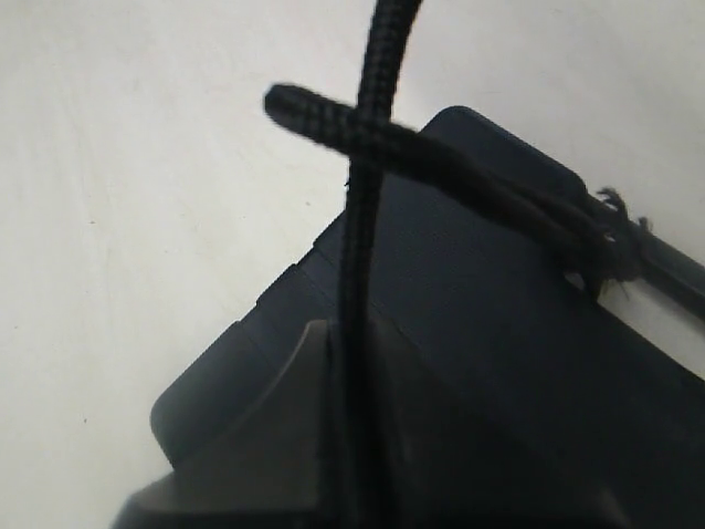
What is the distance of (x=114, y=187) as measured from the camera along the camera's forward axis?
41.9cm

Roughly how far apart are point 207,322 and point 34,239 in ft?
0.622

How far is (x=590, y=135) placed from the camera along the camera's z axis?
0.963ft

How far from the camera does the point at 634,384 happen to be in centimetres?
19.6

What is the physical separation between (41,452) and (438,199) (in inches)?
11.61

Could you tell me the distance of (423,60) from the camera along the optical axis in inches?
13.99

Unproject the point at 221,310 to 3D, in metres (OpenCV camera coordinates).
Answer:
(-0.081, 0.028, 0.340)

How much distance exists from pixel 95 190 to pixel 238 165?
0.420 ft

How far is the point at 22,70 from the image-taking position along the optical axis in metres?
0.532

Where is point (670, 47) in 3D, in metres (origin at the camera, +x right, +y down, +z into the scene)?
(0.173, -0.118, 0.295)

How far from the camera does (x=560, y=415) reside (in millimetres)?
200

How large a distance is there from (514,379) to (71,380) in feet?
0.953

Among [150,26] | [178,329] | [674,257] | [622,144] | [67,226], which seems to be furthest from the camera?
[150,26]

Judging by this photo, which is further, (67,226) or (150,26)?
(150,26)

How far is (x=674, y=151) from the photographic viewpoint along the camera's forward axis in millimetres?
274

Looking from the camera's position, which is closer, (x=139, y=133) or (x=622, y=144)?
(x=622, y=144)

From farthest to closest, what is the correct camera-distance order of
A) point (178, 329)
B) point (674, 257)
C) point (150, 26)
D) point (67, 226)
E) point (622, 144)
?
1. point (150, 26)
2. point (67, 226)
3. point (178, 329)
4. point (622, 144)
5. point (674, 257)

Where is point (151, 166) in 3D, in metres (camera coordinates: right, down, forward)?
(-0.153, -0.075, 0.413)

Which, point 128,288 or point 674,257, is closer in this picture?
point 674,257

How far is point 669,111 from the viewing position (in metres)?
0.282

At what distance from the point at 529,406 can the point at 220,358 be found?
0.440 feet

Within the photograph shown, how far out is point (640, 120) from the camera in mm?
287

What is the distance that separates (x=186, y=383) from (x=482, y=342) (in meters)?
0.134
